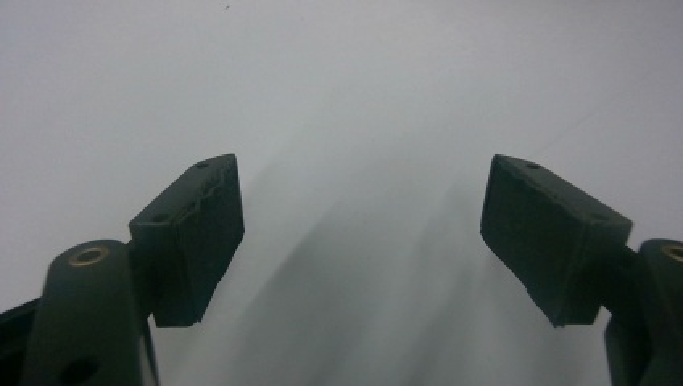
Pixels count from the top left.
Between point (137,288) and point (110,116), what's closest to the camera?
[A] point (137,288)
[B] point (110,116)
A
Between point (458,311) and point (632,143), what's closest to the camera?
[A] point (458,311)
[B] point (632,143)
A
Between point (503,242) and point (398,26), what's closest to the camera?
[A] point (398,26)
[B] point (503,242)
B
Range to point (186,325)?
[A] 5 centimeters
[B] 7 centimeters
B
